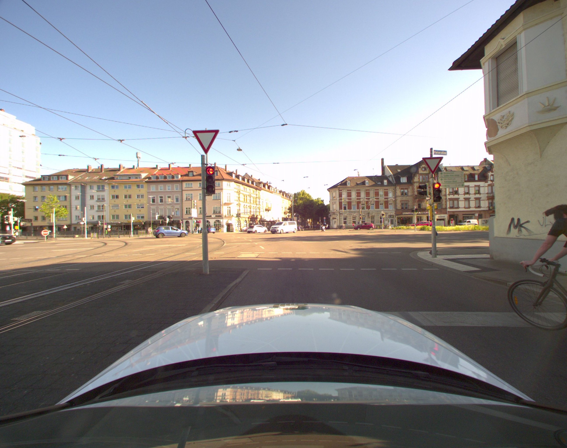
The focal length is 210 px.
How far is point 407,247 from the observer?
40.5ft

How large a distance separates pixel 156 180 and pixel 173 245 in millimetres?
52334

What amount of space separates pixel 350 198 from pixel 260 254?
51510mm

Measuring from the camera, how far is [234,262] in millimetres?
8038

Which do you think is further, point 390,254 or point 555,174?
point 390,254

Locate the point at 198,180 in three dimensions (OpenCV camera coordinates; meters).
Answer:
(-24.25, -11.33, 57.80)

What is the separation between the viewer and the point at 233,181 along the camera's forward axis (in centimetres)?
5964

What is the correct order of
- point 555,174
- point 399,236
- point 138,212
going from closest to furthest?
point 555,174 → point 399,236 → point 138,212

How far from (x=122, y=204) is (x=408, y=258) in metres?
71.1

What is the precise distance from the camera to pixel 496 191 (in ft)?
24.5

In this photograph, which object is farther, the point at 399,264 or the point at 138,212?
the point at 138,212

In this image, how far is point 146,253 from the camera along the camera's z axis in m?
11.4

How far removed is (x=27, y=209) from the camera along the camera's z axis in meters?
59.0

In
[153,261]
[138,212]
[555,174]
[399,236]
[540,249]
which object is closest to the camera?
[540,249]

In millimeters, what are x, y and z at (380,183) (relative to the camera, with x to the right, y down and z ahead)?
(25353, -10497, 57924)

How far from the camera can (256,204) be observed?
73.9 m

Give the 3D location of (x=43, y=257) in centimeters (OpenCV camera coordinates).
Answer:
(-1259, 178, 1094)

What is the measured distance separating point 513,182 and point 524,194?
511mm

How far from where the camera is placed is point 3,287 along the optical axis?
5.11 m

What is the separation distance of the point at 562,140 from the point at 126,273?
1282 cm

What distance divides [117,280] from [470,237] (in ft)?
79.9

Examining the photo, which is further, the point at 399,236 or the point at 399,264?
the point at 399,236

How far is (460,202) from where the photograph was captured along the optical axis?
56.9 meters
